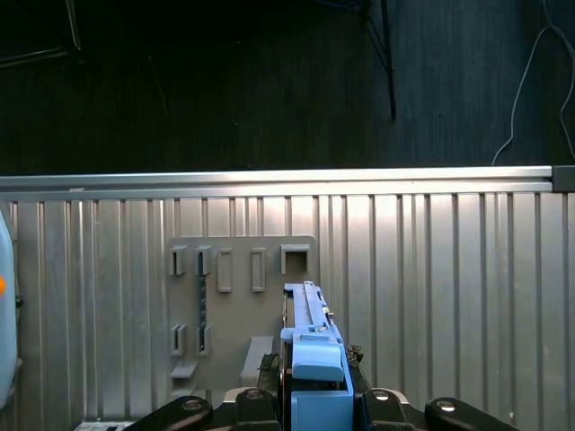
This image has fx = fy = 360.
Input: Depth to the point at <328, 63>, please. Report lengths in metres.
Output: 1.30 m.
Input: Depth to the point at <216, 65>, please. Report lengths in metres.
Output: 1.31 m.
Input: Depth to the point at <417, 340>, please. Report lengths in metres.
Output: 0.51 m.
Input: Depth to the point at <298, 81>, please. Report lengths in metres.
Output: 1.30 m.
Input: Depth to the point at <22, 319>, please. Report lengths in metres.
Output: 0.51 m.
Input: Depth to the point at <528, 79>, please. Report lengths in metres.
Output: 1.29 m.
